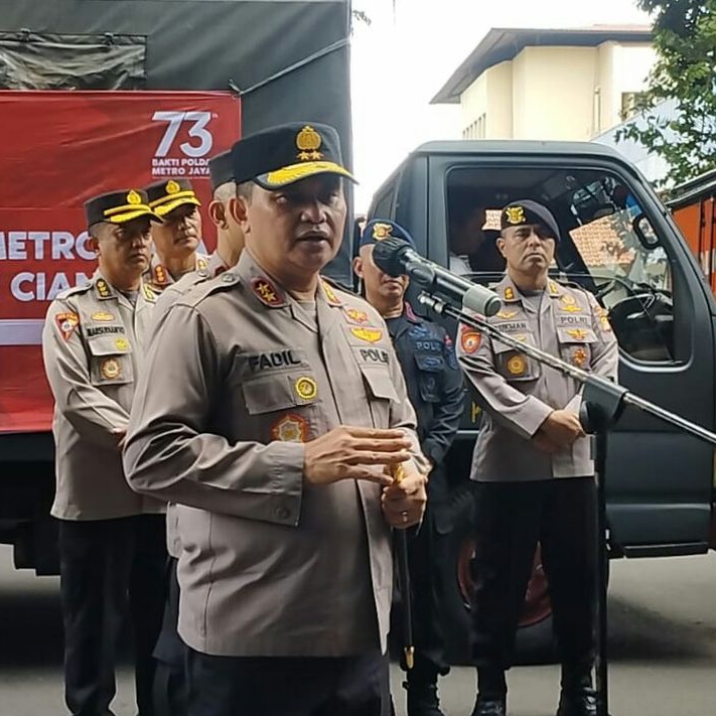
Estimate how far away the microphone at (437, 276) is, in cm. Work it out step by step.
Edge pixels: (374, 245), (495, 315)
Physical size across the view ≈ 36.1 cm
Apparent size = sqrt((495 - 374)^2 + (315 - 245)^2) = 140 px
Focal length ≈ 1170 px
Distance from the camera = focal length * physical size / apparent size = 1170 * 36.1 / 140 = 301.7 cm
